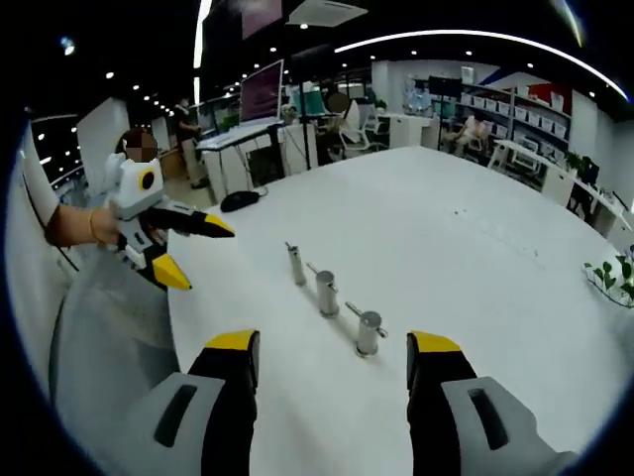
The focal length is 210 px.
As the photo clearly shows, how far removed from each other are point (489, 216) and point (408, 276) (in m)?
0.32

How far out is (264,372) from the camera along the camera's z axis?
0.632ft

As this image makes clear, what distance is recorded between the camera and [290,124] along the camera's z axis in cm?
195.6

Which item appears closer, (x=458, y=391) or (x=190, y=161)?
(x=458, y=391)

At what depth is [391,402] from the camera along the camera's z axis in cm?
15.7

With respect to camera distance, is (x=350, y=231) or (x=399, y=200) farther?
(x=399, y=200)

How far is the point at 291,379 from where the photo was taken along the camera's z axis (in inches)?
7.34

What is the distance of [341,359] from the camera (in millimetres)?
203

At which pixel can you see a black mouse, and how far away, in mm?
[241,200], 506 mm

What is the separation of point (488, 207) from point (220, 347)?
24.28 inches

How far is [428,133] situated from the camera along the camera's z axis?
313.6 centimetres

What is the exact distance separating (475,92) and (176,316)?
5798 millimetres

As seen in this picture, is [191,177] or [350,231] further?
[191,177]

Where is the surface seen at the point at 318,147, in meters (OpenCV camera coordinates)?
(-0.104, -1.117, 2.296)

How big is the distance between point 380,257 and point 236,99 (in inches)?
221.74

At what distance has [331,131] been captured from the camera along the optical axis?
2.20 metres

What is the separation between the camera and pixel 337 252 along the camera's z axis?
0.35m

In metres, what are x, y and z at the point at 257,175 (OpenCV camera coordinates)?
(-0.893, -0.855, 2.475)
